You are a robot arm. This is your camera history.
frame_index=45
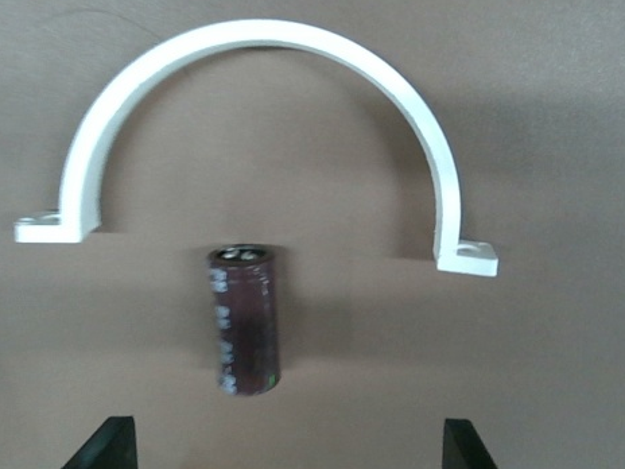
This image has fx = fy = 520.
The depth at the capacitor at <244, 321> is 22 cm.
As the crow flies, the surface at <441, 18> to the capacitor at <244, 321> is 15 cm.
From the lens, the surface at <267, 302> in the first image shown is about 22 cm away.
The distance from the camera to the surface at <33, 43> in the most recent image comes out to 21 cm.
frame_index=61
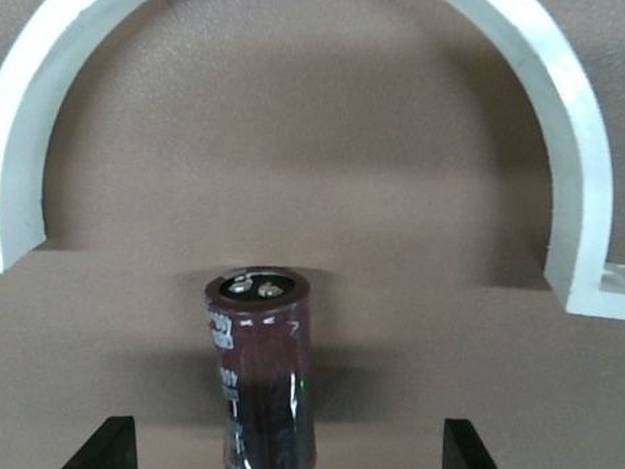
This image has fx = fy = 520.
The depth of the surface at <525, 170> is 15 cm.
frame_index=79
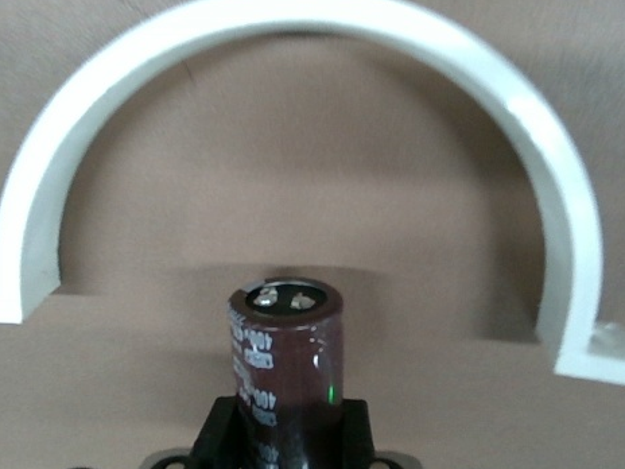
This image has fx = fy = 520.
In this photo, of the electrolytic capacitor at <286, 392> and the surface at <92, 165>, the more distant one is the surface at <92, 165>.
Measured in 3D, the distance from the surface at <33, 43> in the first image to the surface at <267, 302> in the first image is 14 cm.
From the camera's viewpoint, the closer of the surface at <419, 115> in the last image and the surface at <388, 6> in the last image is the surface at <388, 6> in the last image.
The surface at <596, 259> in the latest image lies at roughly 13 cm from the camera.
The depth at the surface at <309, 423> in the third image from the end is 26 cm.
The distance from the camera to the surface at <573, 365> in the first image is 26 cm.
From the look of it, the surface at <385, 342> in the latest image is 17 cm from the camera.
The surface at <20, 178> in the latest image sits 13 cm from the camera.
